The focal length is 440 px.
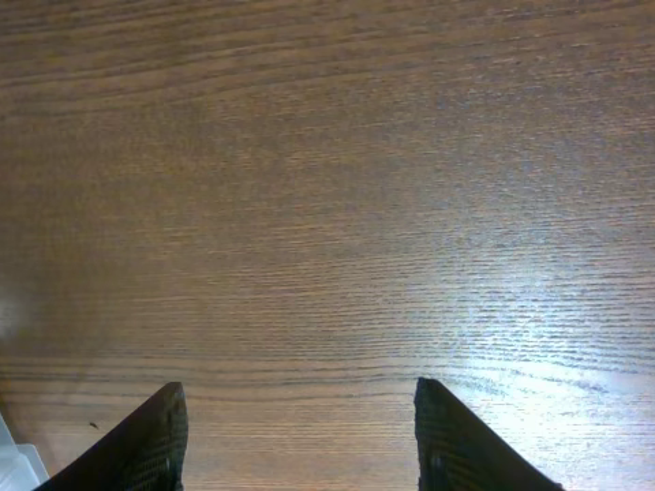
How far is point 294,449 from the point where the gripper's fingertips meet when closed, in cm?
19.2

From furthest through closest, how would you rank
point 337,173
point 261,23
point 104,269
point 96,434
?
point 96,434
point 104,269
point 337,173
point 261,23

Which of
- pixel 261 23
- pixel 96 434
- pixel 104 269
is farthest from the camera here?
pixel 96 434

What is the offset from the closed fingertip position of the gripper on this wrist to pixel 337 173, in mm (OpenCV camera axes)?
(12, -67, 109)

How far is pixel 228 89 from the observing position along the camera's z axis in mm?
191

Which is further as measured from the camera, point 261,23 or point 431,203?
point 431,203

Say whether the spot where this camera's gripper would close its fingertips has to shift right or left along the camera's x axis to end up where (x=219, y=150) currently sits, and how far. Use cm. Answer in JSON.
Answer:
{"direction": "left", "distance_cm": 4.2}

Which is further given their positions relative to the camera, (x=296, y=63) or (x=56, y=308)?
(x=56, y=308)

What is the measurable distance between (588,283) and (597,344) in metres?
0.036

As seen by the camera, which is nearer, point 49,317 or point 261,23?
point 261,23

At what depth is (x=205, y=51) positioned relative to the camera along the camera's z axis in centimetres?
18.5

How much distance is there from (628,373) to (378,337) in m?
0.128

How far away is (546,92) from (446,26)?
0.163 ft

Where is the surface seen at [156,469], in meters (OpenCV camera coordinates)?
(-0.031, 0.040, 0.077)

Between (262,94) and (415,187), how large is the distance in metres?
0.080

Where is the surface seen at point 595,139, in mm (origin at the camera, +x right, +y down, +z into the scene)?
(113, -45, 196)

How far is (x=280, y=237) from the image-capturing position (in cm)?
21.6

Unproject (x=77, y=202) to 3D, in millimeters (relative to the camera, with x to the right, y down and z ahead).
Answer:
(-126, -22, 212)

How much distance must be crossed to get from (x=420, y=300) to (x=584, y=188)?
0.088m

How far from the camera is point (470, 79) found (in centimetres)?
18.8

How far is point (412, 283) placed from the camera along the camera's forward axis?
0.222 m

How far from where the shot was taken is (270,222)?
21.3 centimetres

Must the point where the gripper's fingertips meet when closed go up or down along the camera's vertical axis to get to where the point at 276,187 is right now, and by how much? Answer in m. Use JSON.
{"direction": "up", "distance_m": 0.062}

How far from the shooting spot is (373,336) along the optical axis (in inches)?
9.22

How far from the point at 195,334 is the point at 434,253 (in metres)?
0.133

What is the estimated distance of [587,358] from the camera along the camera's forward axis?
0.770 feet

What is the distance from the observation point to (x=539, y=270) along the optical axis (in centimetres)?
21.8
